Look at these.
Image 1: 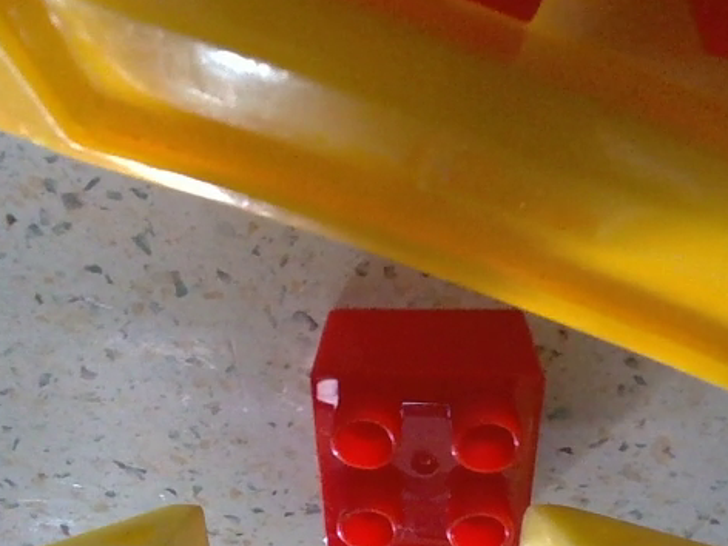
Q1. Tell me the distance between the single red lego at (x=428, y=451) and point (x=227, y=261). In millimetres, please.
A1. 43 millimetres.

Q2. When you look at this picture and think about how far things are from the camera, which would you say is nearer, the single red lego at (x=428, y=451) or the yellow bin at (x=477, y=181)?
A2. The yellow bin.

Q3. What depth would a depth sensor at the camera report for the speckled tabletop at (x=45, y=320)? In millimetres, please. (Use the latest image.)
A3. 105 millimetres.

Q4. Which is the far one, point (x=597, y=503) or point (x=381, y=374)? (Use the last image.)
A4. Point (x=597, y=503).

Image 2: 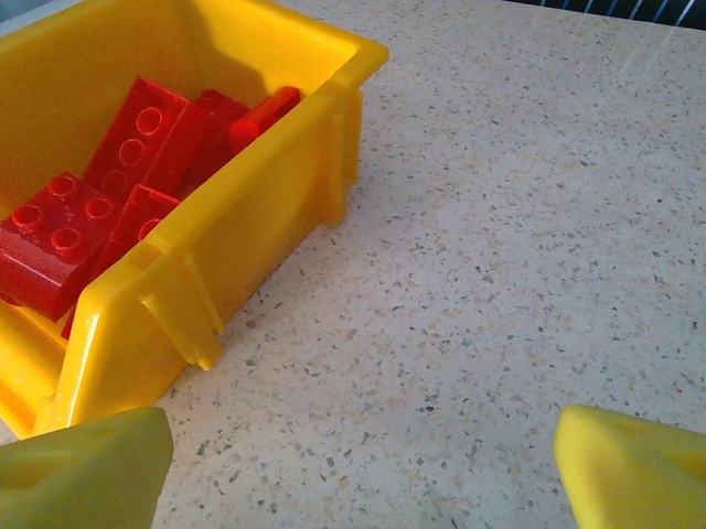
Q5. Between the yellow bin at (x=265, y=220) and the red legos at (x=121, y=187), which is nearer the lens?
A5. The yellow bin.

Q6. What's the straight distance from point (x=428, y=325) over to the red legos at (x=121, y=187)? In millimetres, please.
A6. 148 millimetres.

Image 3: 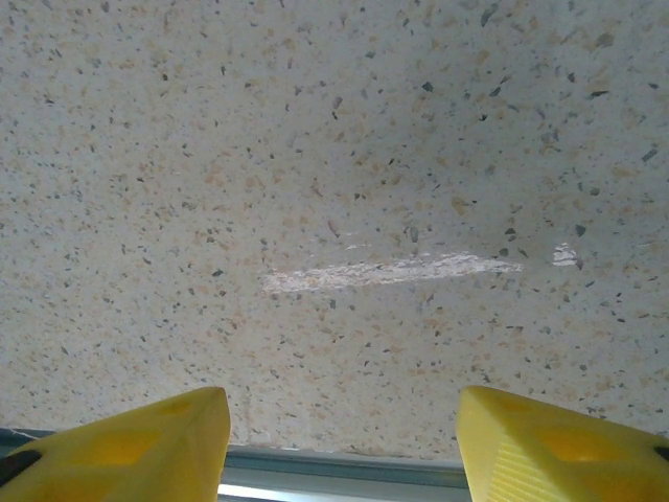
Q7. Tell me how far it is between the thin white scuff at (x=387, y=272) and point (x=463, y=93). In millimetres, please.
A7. 60 millimetres.

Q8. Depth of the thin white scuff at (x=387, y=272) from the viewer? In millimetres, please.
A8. 139 millimetres.

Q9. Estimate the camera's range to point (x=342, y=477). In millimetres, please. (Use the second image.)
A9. 155 millimetres.

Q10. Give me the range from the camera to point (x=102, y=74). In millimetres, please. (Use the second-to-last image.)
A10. 187 millimetres.

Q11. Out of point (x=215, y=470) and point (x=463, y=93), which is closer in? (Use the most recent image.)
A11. Point (x=215, y=470).

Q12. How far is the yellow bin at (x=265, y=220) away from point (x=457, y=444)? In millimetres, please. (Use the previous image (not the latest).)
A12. 111 millimetres.

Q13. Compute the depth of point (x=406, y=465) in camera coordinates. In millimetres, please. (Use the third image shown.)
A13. 184 millimetres.

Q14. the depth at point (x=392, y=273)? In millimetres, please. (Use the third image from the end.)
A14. 95 millimetres.

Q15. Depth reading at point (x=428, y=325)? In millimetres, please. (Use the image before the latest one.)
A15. 190 millimetres.

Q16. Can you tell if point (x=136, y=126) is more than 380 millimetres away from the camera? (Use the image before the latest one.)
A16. No.

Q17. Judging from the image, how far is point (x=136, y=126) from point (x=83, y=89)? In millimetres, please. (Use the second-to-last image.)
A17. 24 millimetres.

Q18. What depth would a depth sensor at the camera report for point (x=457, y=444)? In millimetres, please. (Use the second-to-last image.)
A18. 163 millimetres.

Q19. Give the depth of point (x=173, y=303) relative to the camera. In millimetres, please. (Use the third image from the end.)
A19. 101 millimetres.

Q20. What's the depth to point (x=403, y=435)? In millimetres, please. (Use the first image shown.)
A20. 87 millimetres.

